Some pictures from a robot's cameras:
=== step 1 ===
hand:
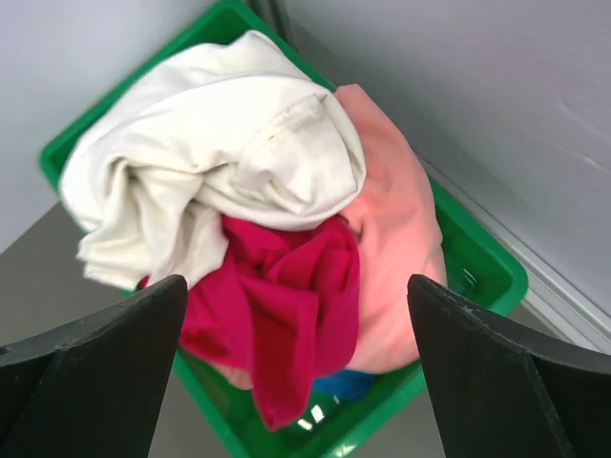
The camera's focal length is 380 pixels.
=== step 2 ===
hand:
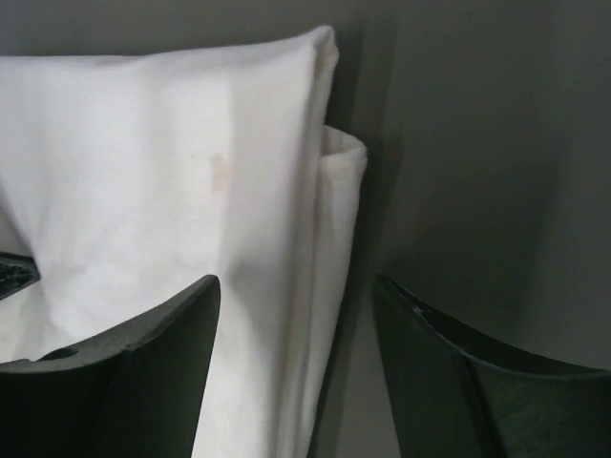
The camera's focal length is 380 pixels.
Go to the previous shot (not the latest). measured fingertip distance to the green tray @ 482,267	0.191 metres
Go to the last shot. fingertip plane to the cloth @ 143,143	0.068 metres
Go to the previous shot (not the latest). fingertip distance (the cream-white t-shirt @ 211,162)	0.124 metres
